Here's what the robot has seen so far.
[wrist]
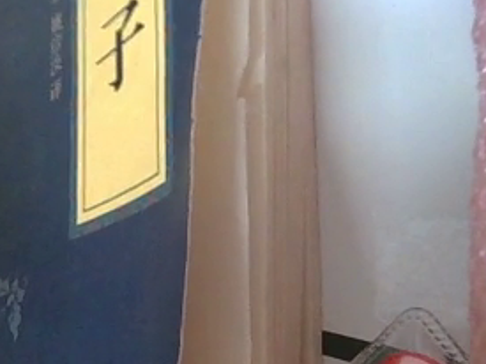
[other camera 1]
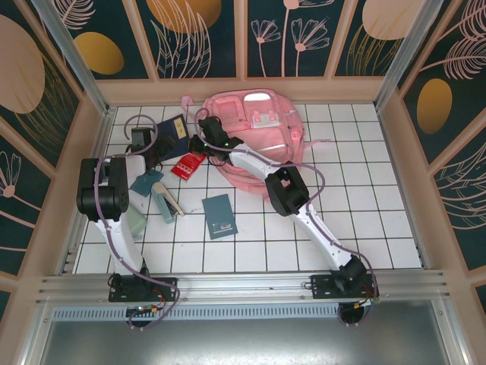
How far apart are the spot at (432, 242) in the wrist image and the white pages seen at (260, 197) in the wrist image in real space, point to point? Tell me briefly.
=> Looks like 28 millimeters.
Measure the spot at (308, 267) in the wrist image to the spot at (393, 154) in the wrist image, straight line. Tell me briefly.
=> About 24 millimeters.
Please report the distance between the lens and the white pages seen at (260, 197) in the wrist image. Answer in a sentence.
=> I'd estimate 111 millimeters.
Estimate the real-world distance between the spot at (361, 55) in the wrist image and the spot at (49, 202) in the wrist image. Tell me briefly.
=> Around 64 millimeters.
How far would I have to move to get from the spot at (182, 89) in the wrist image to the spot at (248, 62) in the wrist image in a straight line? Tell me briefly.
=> Somewhere around 12 millimeters.
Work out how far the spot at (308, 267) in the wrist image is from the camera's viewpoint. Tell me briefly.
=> Approximately 119 millimeters.
